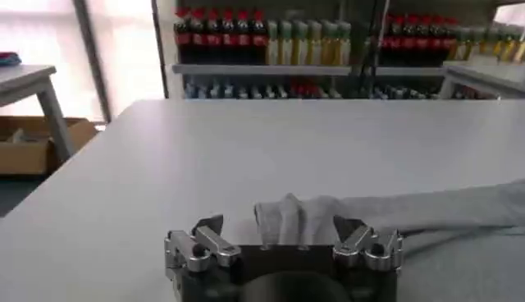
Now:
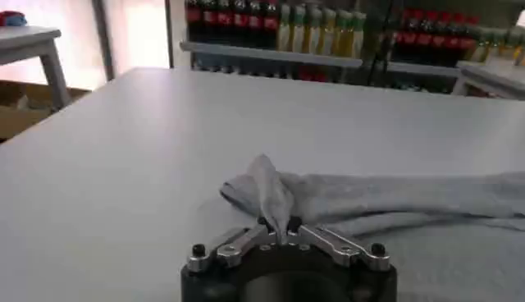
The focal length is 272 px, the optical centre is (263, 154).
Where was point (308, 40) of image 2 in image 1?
[297, 53]
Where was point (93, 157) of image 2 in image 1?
[114, 204]
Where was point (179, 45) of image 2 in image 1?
[171, 68]
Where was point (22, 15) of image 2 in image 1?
[15, 54]
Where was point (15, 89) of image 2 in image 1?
[9, 123]
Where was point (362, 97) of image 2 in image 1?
[358, 111]
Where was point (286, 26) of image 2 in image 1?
[275, 41]
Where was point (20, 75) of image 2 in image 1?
[13, 109]
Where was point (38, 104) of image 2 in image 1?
[34, 136]
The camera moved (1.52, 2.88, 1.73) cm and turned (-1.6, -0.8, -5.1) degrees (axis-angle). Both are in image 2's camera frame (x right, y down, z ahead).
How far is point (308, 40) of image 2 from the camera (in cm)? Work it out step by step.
Same point in image 1: (297, 53)
Lens distortion: small
Corrected for the turn = (297, 53) rotated by (1.6, 0.8, 5.1) degrees = (311, 48)
Parallax in y = 48 - 40 = 8 px, too small to triangulate
Depth ≈ 129.6 cm
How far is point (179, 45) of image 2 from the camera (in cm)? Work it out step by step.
Same point in image 1: (171, 68)
Lens distortion: small
Corrected for the turn = (171, 68) rotated by (1.6, 0.8, 5.1) degrees = (183, 52)
Parallax in y = 52 - 45 = 7 px, too small to triangulate
Depth ≈ 127.7 cm
